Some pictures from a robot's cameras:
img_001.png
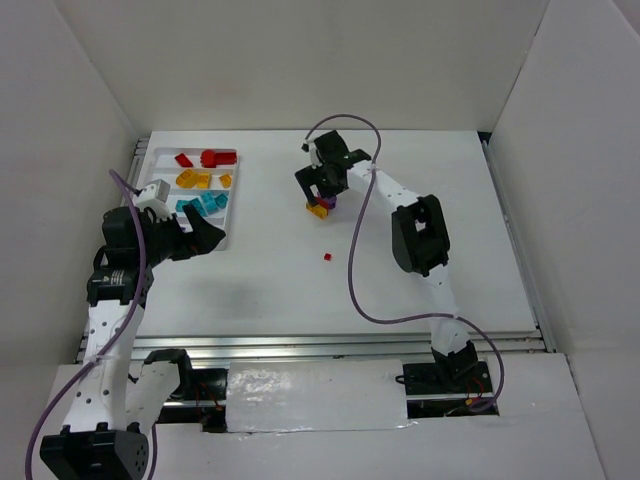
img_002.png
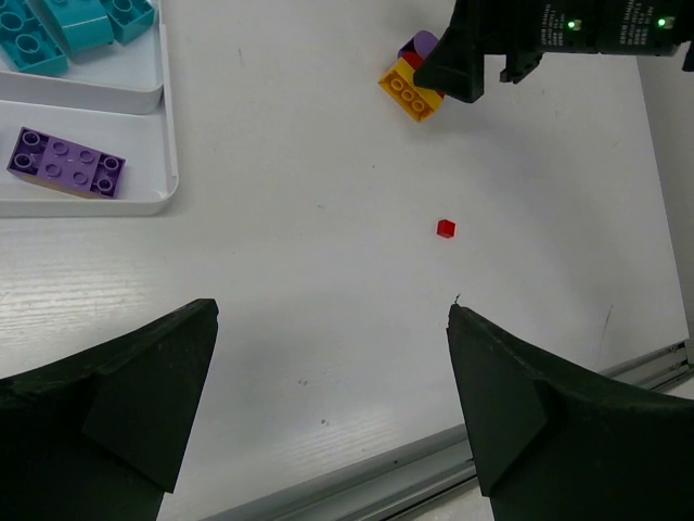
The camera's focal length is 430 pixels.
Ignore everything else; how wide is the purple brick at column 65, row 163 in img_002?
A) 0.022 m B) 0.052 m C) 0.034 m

C

